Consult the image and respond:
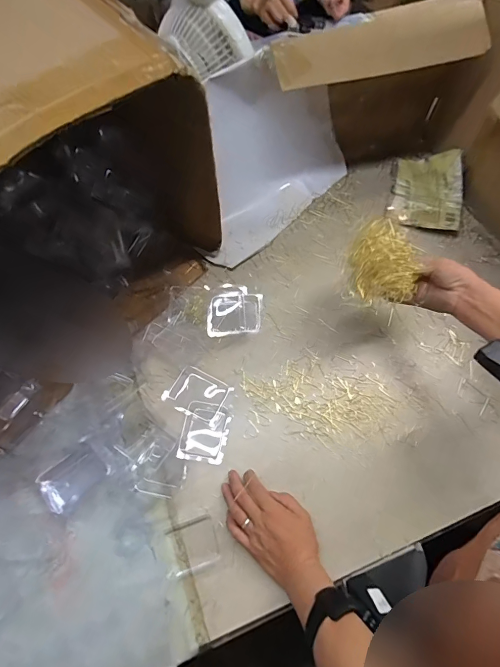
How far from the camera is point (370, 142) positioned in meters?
0.83

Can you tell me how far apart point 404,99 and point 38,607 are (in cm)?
106.4

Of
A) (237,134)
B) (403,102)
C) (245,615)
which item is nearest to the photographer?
(245,615)

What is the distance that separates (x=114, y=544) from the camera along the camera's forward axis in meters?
0.50

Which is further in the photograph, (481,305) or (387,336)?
(387,336)

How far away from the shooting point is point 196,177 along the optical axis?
0.57m

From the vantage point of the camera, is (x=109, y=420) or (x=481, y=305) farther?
(x=109, y=420)

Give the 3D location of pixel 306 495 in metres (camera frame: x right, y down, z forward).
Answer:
(0.080, 0.232, 0.527)

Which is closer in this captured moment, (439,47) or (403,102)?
(439,47)

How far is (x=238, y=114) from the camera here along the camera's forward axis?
68.5 cm

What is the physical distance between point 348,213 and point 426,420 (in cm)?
43.4

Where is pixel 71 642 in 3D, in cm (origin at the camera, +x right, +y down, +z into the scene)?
(-21.9, 37.8, 45.1)

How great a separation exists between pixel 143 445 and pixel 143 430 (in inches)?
1.47

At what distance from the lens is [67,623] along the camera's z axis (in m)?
0.46

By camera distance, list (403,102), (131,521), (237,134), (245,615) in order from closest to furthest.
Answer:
(245,615)
(131,521)
(237,134)
(403,102)

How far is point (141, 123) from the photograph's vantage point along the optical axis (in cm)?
50.5

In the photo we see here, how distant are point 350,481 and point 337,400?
0.393ft

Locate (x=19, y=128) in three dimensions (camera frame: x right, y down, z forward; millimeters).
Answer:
(-213, -190, 341)

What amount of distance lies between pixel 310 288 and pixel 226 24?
0.53 metres

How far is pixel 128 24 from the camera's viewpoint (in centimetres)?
40.8

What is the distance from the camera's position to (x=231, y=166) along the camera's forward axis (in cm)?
71.9

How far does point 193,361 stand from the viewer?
624 millimetres

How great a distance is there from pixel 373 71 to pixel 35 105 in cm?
60.1
